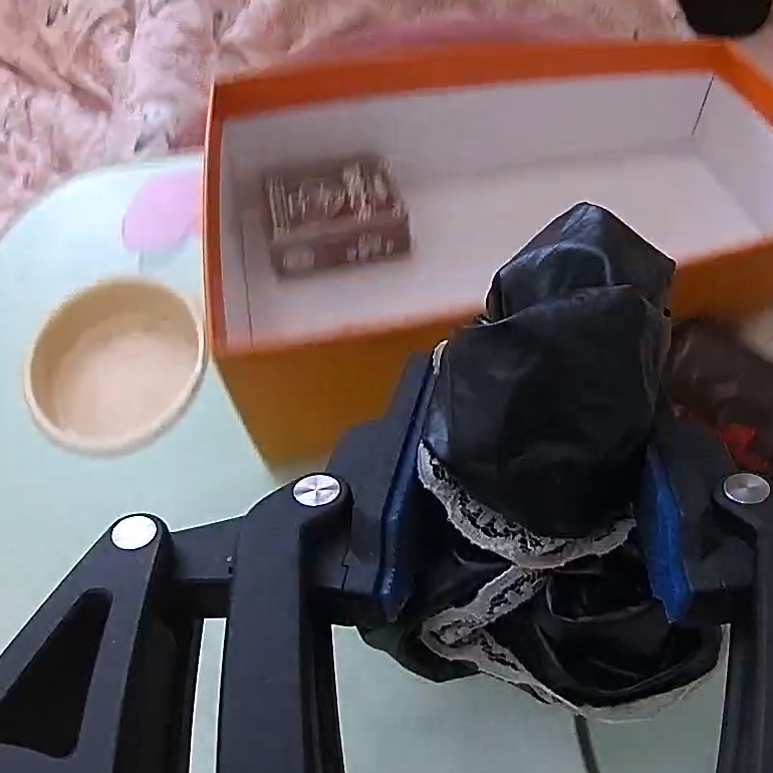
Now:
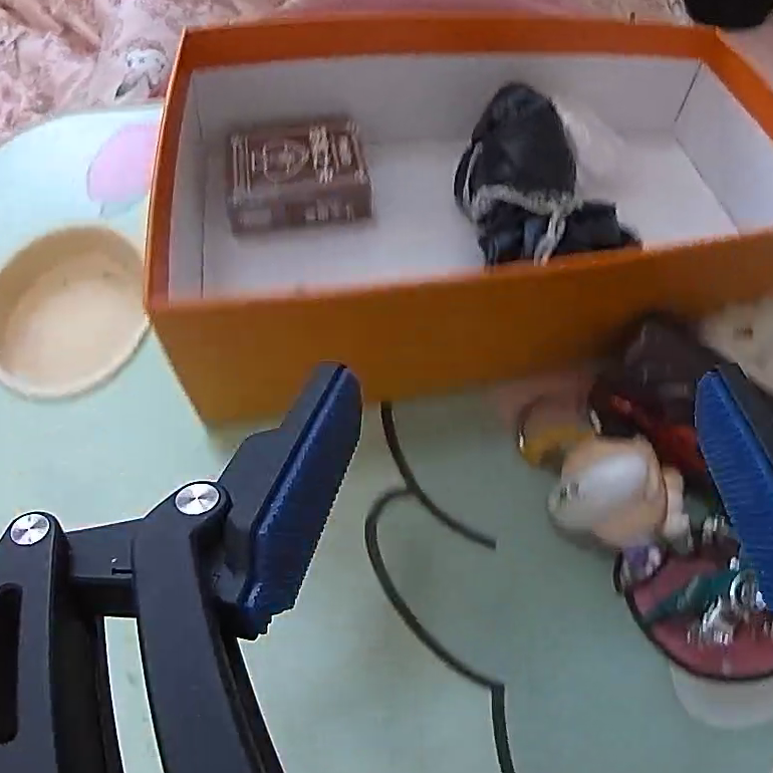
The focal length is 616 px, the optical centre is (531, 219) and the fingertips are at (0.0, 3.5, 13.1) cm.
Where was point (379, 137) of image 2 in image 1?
[410, 172]
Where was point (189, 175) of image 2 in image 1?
[230, 221]
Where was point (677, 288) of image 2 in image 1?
[713, 296]
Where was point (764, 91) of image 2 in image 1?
out of view
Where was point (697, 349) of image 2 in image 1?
[739, 351]
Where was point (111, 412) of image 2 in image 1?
[168, 460]
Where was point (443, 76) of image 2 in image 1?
[465, 109]
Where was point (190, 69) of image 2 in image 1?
[222, 118]
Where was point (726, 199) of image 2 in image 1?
[750, 206]
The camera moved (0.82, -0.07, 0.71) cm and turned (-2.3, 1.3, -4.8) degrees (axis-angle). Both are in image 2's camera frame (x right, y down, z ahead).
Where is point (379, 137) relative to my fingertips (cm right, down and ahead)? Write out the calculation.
In image 1: (410, 172)
Lens distortion: too large to triangulate
Estimated depth ≈ 26.2 cm
Right of the camera ≈ -6.6 cm
Down from the camera ≈ -3.6 cm
From the fingertips = (right, down, depth) − fingertips = (-6.6, -3.6, 26.2) − (0.0, 3.5, 13.1) = (-6.6, -7.1, 13.1) cm
Between the fingers? no
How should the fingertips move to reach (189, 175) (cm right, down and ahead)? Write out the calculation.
In image 1: (230, 221)
Lens distortion: too large to triangulate
Estimated depth ≈ 19.3 cm
Right of the camera ≈ -12.1 cm
Down from the camera ≈ -1.6 cm
From the fingertips = (right, down, depth) − fingertips = (-12.1, -1.6, 19.3) − (0.0, 3.5, 13.1) = (-12.1, -5.1, 6.2) cm
Between the fingers? no
